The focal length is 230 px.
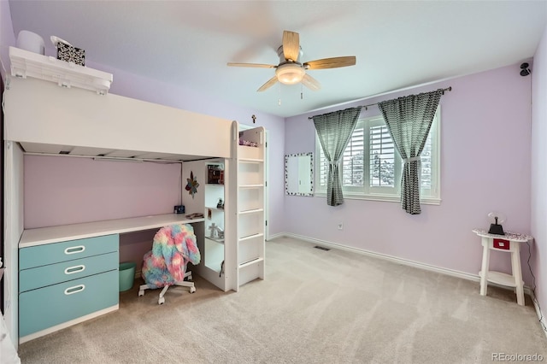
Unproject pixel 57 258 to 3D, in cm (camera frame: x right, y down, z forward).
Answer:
(-169, 60, 181)

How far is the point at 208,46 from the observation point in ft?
7.32

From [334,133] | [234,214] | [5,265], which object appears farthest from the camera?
[334,133]

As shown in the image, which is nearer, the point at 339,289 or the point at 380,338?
the point at 380,338

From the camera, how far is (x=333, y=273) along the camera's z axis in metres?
3.03

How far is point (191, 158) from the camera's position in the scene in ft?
9.34

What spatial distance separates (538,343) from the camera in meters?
1.72

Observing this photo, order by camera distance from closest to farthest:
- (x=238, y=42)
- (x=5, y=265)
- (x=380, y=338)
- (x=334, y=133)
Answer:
(x=5, y=265)
(x=380, y=338)
(x=238, y=42)
(x=334, y=133)

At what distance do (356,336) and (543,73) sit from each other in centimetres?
274

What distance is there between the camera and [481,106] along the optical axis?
2.72 metres

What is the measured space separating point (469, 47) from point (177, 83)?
10.9 feet

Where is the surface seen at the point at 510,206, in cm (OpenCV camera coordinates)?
(264, 27, 257)

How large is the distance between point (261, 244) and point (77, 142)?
6.66ft

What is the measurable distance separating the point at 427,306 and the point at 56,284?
10.6 ft

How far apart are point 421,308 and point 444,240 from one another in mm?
1217

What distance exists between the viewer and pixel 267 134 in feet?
14.9

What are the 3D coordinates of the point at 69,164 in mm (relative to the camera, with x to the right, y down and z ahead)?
(-2129, -183, 2410)

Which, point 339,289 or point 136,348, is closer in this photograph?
point 136,348

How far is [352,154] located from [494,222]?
1950 mm

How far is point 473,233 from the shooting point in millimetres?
2805

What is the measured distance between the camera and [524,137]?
2.48 m

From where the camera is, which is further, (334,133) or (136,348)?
(334,133)

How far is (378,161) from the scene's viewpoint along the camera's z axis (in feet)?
11.8
